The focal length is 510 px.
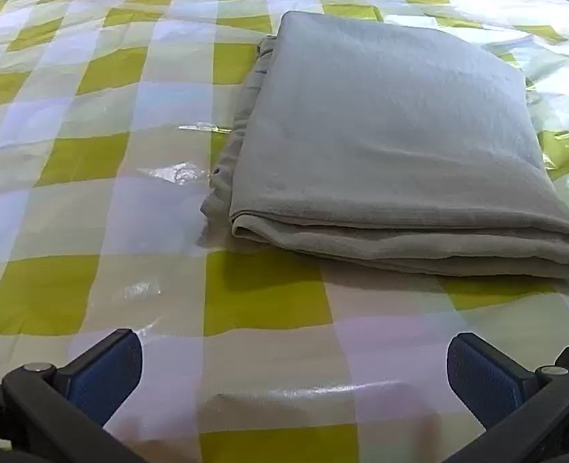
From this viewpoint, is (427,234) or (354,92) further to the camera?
(354,92)

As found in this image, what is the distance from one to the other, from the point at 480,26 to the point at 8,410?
1.698 feet

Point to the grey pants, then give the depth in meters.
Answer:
(392, 149), 0.273 meters

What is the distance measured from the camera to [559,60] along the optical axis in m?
0.394

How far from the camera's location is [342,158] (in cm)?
25.9

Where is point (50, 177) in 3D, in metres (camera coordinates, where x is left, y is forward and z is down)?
(0.143, 0.285, -0.032)

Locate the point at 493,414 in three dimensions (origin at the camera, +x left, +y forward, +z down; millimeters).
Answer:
(-49, 106, 43)

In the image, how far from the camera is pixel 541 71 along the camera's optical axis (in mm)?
393

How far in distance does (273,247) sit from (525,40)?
1.199 ft

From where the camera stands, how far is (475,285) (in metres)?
0.221

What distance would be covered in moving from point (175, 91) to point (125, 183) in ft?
0.330

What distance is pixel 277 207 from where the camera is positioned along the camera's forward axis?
0.717 feet

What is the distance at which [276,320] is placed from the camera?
210 millimetres

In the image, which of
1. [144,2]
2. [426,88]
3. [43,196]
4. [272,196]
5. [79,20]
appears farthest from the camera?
[144,2]

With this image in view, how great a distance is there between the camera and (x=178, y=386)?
18.4 cm

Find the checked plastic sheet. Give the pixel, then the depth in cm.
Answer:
(45, 292), 22.1 cm

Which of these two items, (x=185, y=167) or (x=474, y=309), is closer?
(x=474, y=309)

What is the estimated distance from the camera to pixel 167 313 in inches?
8.39

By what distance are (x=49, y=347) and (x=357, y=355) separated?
0.422 ft
